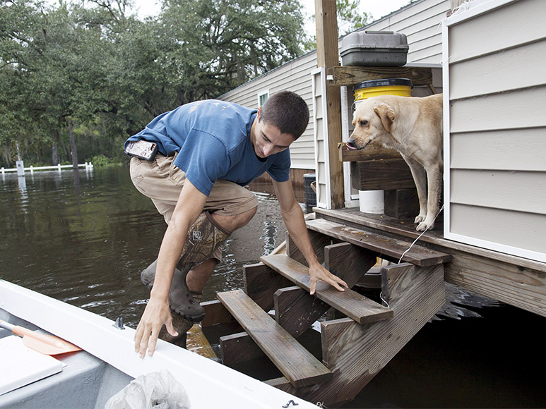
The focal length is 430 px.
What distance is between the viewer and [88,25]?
2965cm

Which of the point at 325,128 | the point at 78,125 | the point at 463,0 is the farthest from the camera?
the point at 78,125

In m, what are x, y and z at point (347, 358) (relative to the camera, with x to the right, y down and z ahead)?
(0.38, 0.78, 2.17)

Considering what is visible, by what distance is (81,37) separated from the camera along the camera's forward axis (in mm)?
24648

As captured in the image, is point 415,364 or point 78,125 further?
point 78,125

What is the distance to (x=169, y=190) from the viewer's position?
2.53 metres

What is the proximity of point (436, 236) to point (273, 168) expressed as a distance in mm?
1085

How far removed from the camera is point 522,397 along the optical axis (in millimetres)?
2478

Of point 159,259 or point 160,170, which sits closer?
point 159,259

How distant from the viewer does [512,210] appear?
2.08m

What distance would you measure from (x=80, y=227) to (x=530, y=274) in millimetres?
8042

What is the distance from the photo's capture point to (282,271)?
2.98 m

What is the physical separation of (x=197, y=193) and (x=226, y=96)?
1852 centimetres

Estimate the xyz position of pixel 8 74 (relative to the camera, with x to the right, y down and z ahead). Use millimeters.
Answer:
(-12766, -6298, 20697)

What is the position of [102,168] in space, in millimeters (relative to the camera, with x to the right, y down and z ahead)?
(-13633, -2914, 34291)

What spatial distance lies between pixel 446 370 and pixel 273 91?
1264cm

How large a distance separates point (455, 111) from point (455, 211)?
557 mm

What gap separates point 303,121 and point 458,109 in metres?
0.89

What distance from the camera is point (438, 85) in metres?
4.35

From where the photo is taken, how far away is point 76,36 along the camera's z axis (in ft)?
79.3

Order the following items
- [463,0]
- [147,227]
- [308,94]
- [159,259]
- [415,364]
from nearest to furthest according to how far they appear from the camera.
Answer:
[159,259], [463,0], [415,364], [147,227], [308,94]

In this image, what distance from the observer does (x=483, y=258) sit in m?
2.21

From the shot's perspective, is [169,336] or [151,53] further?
[151,53]
